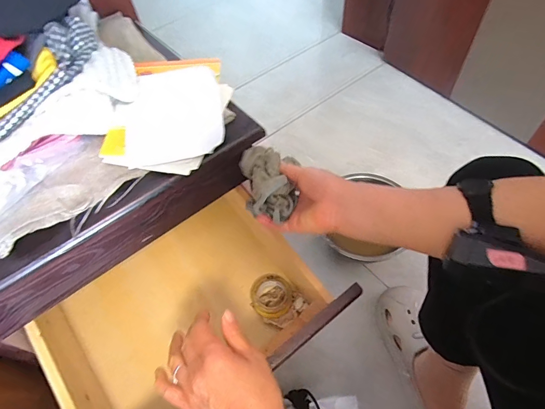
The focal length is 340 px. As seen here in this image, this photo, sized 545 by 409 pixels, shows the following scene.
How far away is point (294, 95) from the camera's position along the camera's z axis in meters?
1.019

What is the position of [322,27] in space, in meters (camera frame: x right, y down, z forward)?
(0.174, -0.614, 1.175)

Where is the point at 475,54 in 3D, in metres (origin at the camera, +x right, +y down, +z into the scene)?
(0.577, -0.425, 0.961)

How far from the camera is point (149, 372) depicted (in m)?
0.494

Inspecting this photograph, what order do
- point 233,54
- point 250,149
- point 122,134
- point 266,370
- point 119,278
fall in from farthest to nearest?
point 233,54
point 119,278
point 250,149
point 122,134
point 266,370

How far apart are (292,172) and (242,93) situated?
2.180 ft

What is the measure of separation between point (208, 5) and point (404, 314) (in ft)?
4.299

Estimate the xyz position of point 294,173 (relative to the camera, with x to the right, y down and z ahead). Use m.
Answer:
(0.025, -0.037, 0.393)

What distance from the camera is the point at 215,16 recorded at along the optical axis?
1.307 metres

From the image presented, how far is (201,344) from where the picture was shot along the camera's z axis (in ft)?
0.979

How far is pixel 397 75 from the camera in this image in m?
1.016

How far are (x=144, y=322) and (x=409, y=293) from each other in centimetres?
46.9

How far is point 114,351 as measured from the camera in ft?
1.603

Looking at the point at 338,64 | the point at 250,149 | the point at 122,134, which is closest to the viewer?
the point at 122,134

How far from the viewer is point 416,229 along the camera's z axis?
12.32 inches

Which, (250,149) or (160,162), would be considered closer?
(160,162)

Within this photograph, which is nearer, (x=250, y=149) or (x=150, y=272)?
(x=250, y=149)

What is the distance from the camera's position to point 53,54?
35.4cm

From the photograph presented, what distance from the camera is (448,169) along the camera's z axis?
2.771ft

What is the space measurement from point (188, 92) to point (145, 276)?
290 mm

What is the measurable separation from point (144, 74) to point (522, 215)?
1.444ft

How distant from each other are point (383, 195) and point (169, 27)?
4.364 feet
